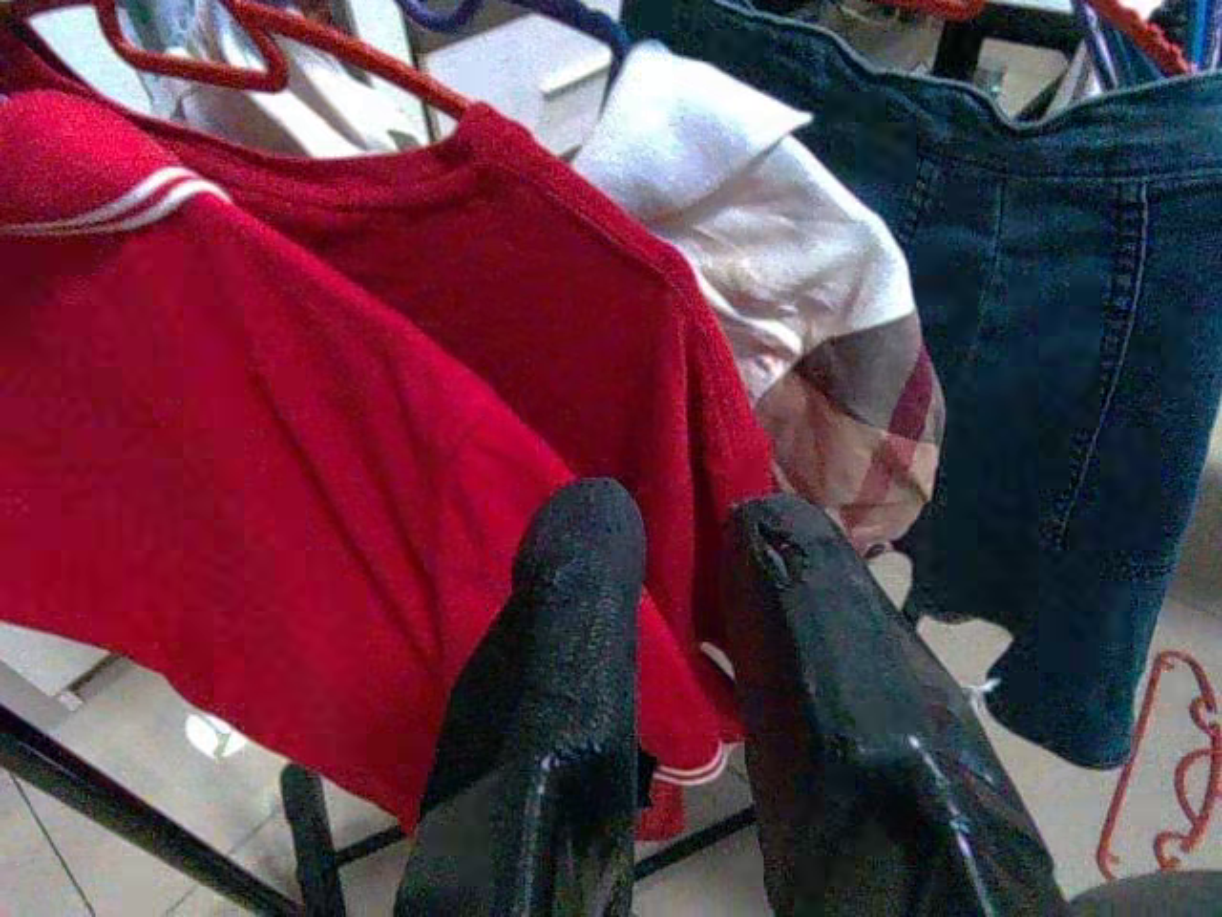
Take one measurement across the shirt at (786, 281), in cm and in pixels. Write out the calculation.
True size ≈ 19.2 cm
Endpoints: (633, 50), (929, 496)
Size in pixels = √((929 − 633)² + (496 − 50)²) = 535 px
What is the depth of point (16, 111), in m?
0.191
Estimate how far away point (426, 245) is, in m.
0.232
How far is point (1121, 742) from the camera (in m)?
0.423
